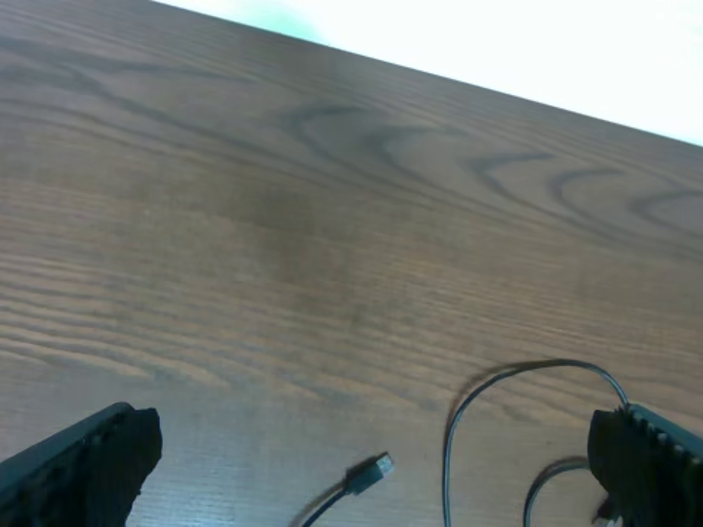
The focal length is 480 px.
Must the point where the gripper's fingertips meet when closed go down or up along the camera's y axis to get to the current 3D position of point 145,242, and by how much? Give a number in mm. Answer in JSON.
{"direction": "up", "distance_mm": 52}

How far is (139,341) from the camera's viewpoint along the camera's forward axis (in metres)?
0.388

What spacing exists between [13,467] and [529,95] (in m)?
0.567

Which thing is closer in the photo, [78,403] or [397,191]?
[78,403]

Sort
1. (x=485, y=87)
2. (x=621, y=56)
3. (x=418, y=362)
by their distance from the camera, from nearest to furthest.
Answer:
(x=418, y=362)
(x=621, y=56)
(x=485, y=87)

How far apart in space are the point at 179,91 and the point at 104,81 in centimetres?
6.5

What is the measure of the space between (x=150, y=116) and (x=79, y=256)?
14.1 cm

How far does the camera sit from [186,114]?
45.0 cm

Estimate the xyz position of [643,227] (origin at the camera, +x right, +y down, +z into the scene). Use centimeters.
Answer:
(32.8, -4.0, 51.4)

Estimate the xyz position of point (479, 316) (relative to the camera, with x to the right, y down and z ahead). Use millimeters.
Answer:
(122, 51, 448)

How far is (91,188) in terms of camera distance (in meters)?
0.415

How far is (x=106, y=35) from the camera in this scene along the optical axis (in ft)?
1.498

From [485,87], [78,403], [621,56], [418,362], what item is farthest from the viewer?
[485,87]

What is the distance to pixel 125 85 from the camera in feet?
1.465

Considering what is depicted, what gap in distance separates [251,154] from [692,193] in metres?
0.508

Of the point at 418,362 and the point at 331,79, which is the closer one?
the point at 418,362

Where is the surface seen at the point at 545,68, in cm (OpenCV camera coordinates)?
(20.4, -20.5, 48.6)

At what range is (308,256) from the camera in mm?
434

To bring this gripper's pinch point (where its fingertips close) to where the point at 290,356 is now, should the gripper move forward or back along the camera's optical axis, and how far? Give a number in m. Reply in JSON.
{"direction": "forward", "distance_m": 0.312}

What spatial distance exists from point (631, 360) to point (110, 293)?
1.609 ft

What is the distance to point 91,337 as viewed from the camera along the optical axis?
38.3 centimetres

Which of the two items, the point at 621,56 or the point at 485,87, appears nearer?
the point at 621,56

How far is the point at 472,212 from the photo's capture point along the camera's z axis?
477mm

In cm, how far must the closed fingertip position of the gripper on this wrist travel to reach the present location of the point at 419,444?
33.8

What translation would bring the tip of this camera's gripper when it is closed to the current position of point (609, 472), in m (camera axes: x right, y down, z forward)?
(0.043, 0.005, -0.010)

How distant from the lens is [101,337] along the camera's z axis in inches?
15.14

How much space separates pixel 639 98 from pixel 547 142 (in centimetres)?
11.1
